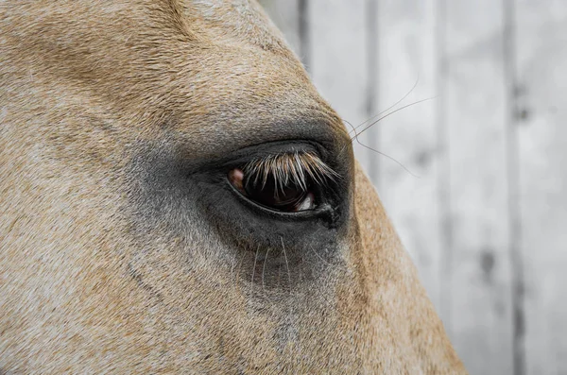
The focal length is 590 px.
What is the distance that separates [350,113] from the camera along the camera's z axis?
7.98 feet

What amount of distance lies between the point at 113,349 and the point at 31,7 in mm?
582

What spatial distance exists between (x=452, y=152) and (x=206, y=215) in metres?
1.75

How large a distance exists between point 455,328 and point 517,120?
925mm

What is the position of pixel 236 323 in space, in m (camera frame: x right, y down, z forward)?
(-0.08, 0.23, 0.99)

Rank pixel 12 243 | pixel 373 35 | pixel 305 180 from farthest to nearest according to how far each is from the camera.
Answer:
pixel 373 35 → pixel 305 180 → pixel 12 243

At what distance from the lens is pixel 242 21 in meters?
1.13

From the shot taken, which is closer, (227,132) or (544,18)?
(227,132)

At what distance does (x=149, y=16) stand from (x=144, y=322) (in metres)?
0.52

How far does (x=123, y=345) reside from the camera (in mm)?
938

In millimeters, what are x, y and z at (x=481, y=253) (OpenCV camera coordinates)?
(846, 283, 2504)

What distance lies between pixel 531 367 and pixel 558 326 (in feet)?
0.68

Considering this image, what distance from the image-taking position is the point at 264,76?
102 cm

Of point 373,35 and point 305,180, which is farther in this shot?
point 373,35

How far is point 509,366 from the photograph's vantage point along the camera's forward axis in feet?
8.14

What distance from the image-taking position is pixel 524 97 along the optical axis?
250 centimetres

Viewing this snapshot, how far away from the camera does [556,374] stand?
2.44 meters

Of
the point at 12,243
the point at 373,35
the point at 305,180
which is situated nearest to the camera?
the point at 12,243

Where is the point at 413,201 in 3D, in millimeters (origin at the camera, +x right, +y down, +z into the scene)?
(551, 60, 2486)

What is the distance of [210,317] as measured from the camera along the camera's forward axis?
976mm

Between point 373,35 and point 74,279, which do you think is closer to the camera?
point 74,279

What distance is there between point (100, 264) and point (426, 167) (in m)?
1.82

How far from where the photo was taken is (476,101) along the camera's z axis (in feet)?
8.22
